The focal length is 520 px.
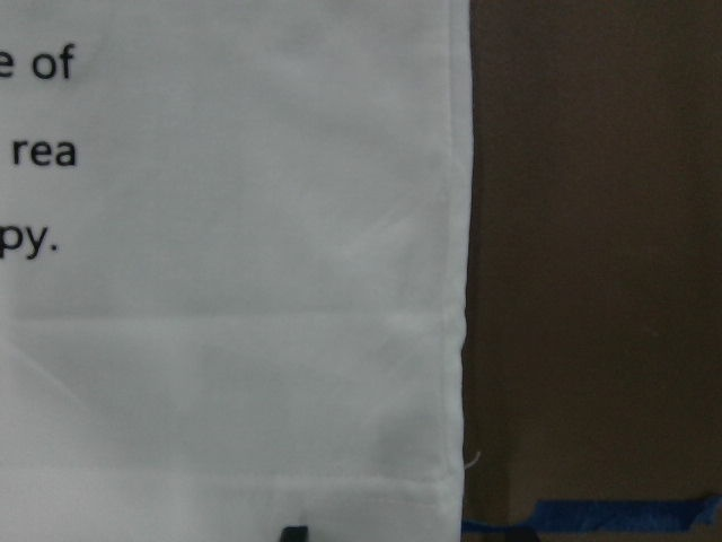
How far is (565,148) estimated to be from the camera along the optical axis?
5.65 inches

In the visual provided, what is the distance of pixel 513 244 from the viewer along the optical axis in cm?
14.5

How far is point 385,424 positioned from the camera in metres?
0.147

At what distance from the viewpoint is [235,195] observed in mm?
140

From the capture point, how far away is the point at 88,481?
5.71 inches

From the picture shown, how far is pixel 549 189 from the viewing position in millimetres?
144

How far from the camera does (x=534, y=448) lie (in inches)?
5.94

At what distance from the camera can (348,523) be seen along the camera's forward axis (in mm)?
149

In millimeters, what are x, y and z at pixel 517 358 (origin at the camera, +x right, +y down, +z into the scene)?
(44, 25, 148)

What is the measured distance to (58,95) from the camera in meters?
0.136

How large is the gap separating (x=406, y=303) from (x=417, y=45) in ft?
0.227

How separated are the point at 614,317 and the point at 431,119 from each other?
0.250 ft

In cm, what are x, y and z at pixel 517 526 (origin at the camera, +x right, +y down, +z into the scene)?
(4.5, 7.6, 15.3)

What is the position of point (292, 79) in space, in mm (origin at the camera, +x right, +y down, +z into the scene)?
(-18, -50, 138)

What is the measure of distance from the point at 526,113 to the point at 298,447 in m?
0.112

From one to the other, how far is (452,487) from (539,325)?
5.2 cm

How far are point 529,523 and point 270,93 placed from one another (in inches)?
5.61

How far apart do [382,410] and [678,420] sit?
0.087 m
